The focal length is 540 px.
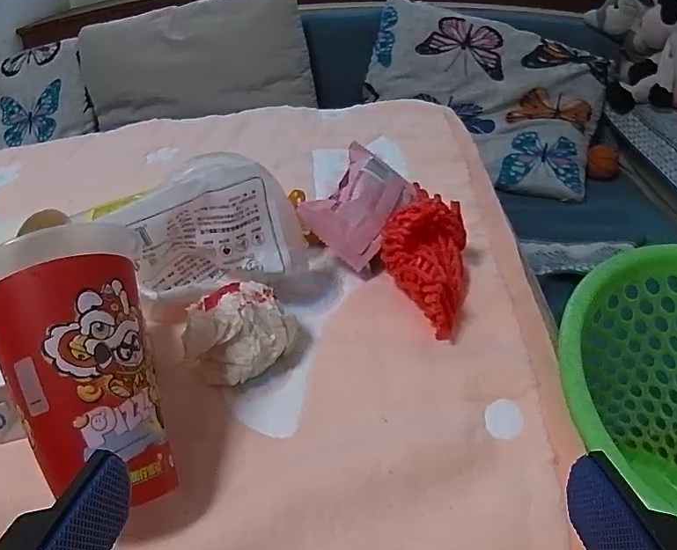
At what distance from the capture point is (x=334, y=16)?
126.2 cm

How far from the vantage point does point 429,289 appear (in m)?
0.307

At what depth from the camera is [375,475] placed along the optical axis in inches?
9.41

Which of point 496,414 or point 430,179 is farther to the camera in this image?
point 430,179

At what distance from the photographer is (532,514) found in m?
0.213

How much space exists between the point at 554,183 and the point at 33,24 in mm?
1714

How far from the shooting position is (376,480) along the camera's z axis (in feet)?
0.777

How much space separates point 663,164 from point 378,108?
73.9 cm

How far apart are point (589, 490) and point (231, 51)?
1.288m

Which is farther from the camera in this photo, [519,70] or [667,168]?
[519,70]

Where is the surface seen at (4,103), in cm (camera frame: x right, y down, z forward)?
(-91.9, -48.5, 124.2)

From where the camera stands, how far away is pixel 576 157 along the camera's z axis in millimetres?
1140

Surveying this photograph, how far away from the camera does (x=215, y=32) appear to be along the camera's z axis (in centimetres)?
119.0

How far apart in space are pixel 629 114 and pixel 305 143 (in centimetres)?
98.9

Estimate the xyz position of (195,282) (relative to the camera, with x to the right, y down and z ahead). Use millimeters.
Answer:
(-86, 4, 321)

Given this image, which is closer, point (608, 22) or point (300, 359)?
point (300, 359)

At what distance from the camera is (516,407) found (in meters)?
0.266

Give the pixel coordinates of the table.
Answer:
(345, 528)
